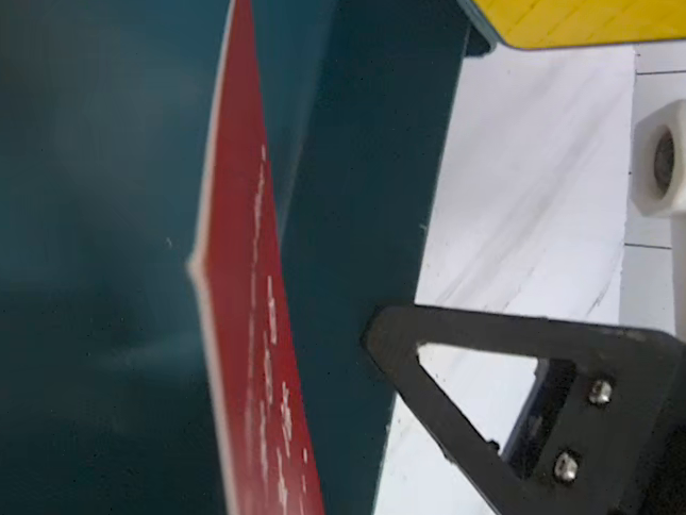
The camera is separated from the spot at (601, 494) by 0.20 metres.
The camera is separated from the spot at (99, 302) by 0.20 metres.
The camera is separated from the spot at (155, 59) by 0.20 metres.
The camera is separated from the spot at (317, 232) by 0.24 metres.
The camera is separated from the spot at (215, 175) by 0.08 metres.
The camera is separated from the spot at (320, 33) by 0.26 metres.
